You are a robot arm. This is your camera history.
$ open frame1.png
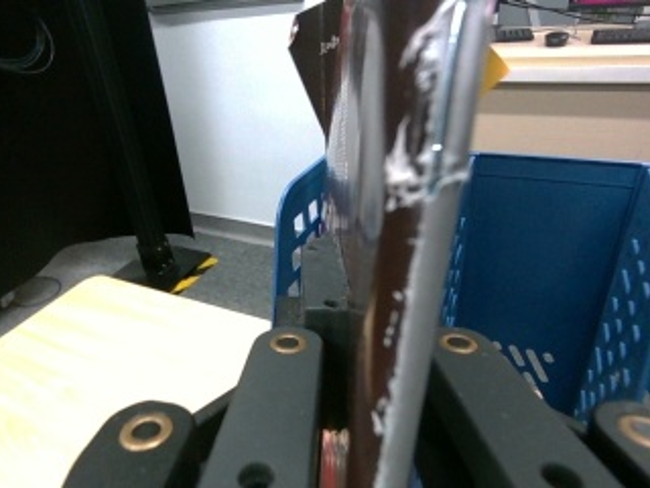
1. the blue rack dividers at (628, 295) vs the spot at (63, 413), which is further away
The spot at (63, 413)
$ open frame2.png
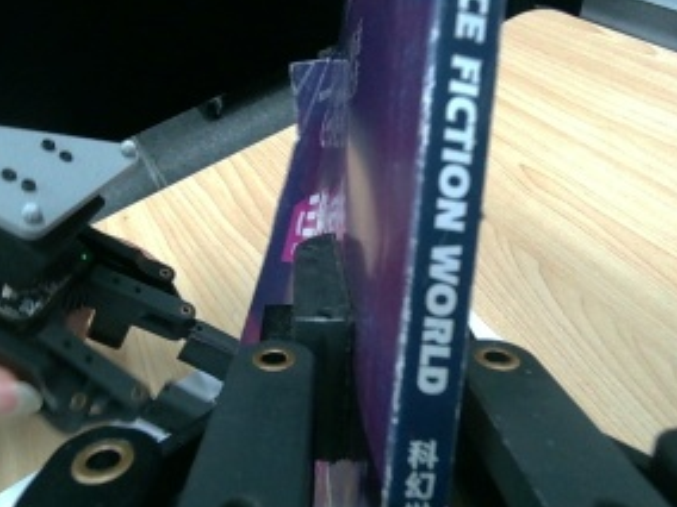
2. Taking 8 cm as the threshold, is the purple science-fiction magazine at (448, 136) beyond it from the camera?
No
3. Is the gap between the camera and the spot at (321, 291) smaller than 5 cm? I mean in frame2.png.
No
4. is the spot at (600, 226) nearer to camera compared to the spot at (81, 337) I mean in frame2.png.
No
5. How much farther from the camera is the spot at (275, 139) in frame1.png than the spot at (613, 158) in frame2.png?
128.9 cm
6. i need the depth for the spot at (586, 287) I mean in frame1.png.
~26.8 cm
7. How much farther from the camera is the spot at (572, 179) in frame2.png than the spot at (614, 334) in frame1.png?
11.6 cm
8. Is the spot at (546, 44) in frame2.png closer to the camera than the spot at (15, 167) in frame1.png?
Yes
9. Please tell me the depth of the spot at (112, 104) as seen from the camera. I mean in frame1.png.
~142.5 cm
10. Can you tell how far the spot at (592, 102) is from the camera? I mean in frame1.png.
~118.0 cm
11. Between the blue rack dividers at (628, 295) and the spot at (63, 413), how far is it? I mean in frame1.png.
~50.6 cm
